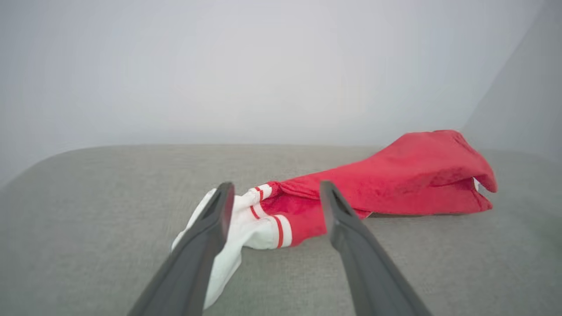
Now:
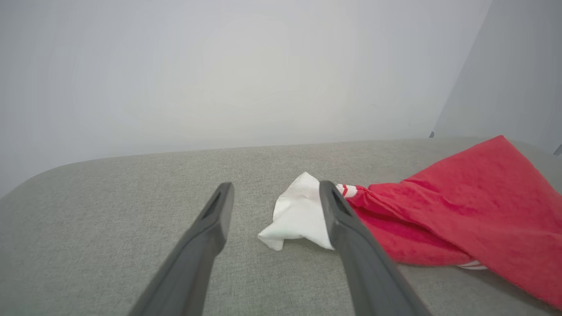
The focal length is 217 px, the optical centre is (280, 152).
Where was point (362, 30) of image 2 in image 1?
[409, 25]
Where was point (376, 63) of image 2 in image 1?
[416, 63]
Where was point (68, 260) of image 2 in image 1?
[82, 266]
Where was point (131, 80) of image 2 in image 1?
[150, 53]
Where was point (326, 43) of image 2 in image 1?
[369, 35]
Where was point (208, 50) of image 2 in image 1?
[239, 27]
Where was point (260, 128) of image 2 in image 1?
[282, 119]
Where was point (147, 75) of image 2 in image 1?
[169, 48]
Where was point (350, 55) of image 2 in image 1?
[391, 52]
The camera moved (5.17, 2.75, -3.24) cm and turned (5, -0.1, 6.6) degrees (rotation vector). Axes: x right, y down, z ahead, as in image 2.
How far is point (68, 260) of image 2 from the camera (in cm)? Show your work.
In image 1: (82, 266)
Lens distortion: too large to triangulate
Depth: about 20.5 cm
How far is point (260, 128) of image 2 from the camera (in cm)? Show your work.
In image 1: (282, 119)
Lens distortion: small
With the camera's turn undone = (282, 119) rotated by (-5, 0.1, -6.6) degrees = (280, 138)
Parallax in x = 280 - 260 = 20 px
Pixels from centre = 280 - 280 = 0 px
Depth = (focal length * move right - pixels from centre * move ahead) / parallax = (217 * 5.17 - 0 * (-3.24)) / 20 = (1121.89 - 0) / 20 = 1121.89 / 20 = 56.1 cm
